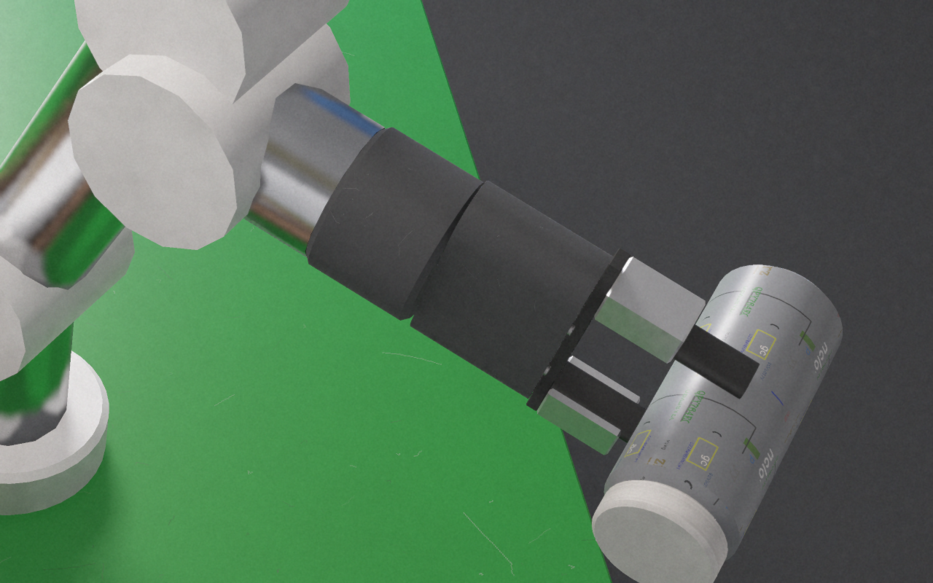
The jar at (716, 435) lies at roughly 83.3 cm from the camera.
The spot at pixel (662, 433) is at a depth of 83.7 cm.
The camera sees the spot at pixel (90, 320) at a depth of 123.2 cm.
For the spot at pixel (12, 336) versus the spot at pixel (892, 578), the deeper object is the spot at pixel (892, 578).
